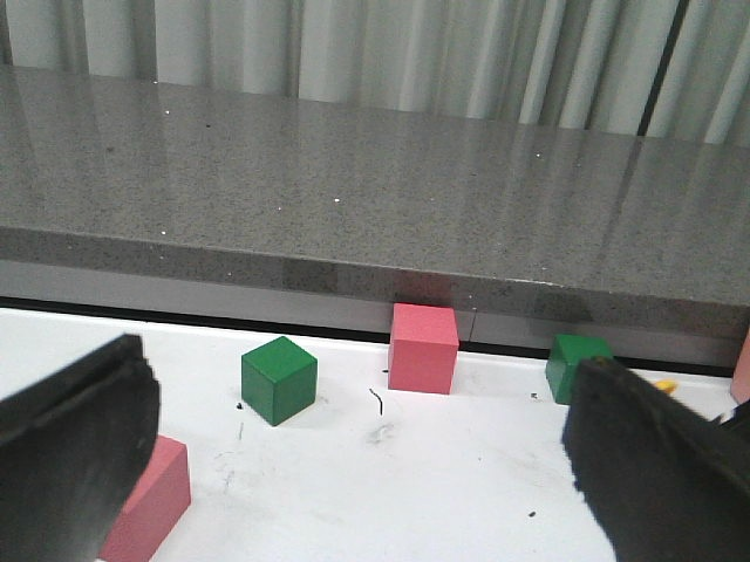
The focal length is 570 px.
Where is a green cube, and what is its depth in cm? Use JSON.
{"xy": [279, 371], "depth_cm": 48.0}
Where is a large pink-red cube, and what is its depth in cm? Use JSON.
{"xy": [423, 350], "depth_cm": 52.2}
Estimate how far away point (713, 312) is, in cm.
57.1
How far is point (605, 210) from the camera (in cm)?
75.5
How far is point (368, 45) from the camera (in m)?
1.104
